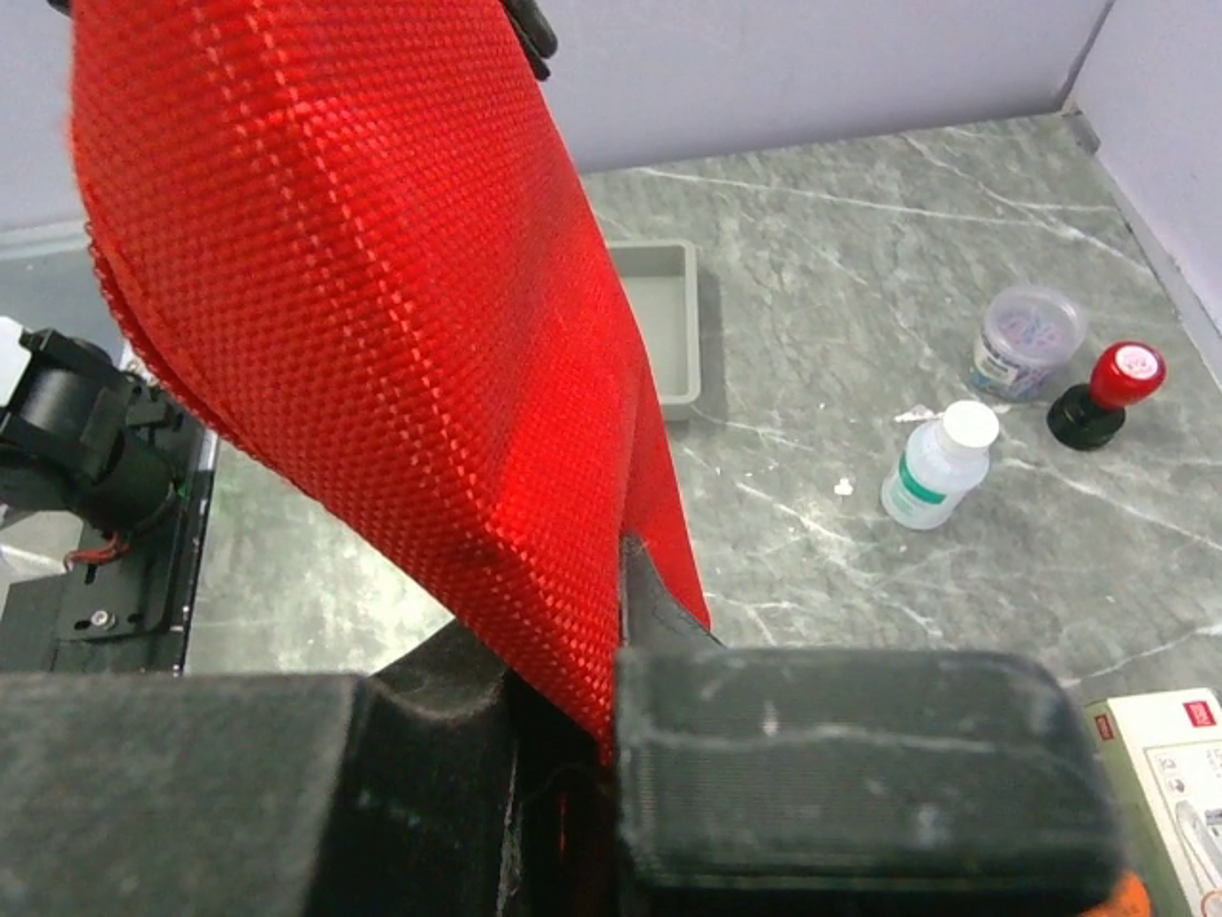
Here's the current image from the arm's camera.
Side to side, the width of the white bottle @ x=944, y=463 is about 4.2 cm.
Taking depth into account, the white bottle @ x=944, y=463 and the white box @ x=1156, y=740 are 17.3 cm apart.
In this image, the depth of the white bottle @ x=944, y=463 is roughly 41.4 cm.
